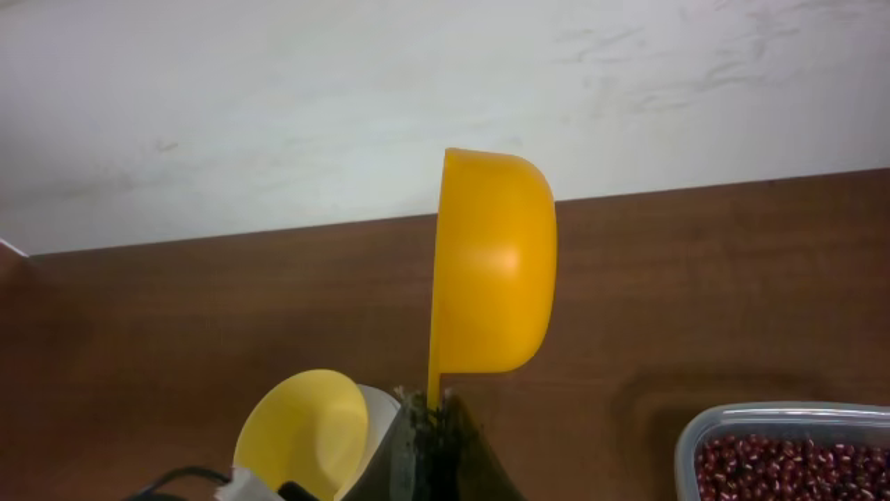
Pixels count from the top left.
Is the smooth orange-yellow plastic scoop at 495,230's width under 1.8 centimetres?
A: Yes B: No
B
